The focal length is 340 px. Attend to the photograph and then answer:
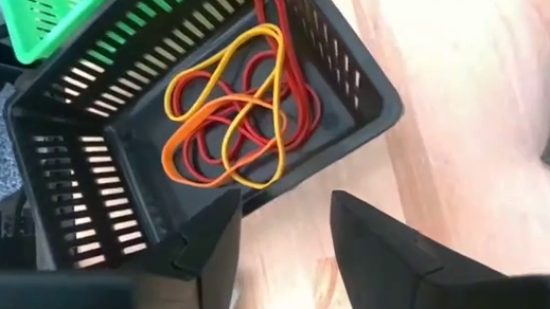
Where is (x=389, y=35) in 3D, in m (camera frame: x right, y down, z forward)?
(0.052, -0.054, 0.155)

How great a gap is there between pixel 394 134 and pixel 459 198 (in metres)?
0.04

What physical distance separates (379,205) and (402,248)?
86mm

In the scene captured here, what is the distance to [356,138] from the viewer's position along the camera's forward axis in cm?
10.8

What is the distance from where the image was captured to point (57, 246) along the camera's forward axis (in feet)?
0.51

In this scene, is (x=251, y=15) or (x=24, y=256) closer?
(x=251, y=15)

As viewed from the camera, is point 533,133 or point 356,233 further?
point 533,133

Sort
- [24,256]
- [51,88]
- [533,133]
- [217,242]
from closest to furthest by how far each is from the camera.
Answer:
[217,242]
[533,133]
[51,88]
[24,256]

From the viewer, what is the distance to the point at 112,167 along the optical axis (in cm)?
20.1

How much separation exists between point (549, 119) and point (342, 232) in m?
0.10

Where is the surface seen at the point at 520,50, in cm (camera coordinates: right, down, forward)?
(9.7, -4.1, 13.6)

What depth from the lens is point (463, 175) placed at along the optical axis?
14.1cm

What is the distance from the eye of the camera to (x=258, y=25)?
17.1cm

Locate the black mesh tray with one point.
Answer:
[347, 62]

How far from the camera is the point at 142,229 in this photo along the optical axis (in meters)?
0.19

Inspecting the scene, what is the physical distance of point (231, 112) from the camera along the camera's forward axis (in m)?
0.18

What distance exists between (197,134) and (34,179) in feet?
0.27

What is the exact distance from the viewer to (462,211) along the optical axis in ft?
0.46
